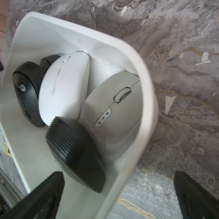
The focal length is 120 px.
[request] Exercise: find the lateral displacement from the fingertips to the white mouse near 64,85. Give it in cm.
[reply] Looks like 6.4 cm to the left.
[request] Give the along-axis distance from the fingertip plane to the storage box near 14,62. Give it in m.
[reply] 0.137 m along the approach axis.
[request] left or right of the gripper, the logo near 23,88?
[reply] Left, no doubt.
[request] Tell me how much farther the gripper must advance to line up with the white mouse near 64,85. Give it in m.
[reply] The white mouse near 64,85: 0.070 m.
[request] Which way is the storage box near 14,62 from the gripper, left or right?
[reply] It's left for the storage box near 14,62.
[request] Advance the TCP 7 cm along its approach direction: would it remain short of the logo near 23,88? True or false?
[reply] True
